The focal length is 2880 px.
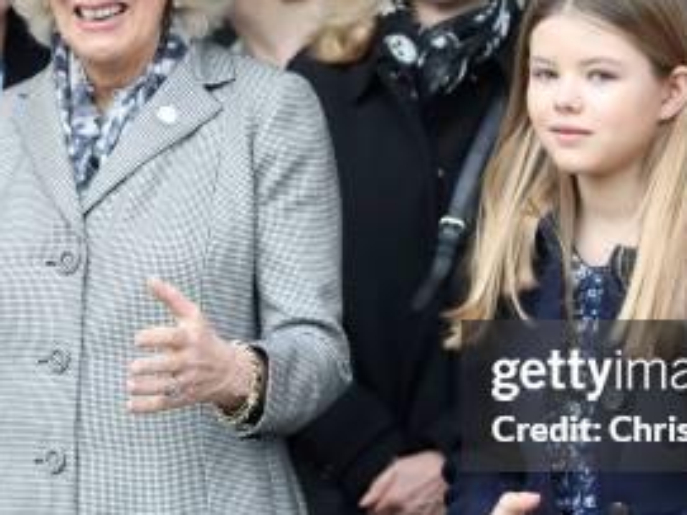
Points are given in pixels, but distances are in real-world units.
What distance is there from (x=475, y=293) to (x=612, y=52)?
0.40 m

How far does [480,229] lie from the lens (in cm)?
434

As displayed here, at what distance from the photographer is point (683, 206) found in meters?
4.10

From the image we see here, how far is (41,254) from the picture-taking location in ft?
13.2

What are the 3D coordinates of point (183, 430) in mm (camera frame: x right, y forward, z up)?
(-221, 3989, -238)

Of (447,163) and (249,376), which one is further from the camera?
(447,163)

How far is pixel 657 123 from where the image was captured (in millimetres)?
4185

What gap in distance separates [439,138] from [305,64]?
12.1 inches

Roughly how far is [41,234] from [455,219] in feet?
2.62

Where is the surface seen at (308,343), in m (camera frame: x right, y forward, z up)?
(-0.05, 3.95, -0.12)

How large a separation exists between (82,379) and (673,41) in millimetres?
993

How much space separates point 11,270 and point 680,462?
97 cm

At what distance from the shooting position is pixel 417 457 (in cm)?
452

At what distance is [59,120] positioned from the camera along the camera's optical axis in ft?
13.7

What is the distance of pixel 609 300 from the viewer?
4090 mm

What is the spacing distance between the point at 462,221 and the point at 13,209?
0.81 m

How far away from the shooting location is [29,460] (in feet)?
13.1

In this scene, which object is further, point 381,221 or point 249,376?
point 381,221

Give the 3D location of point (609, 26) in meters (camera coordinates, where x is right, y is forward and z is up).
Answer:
(0.39, 4.19, 0.33)

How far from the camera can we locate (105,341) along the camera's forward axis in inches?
157
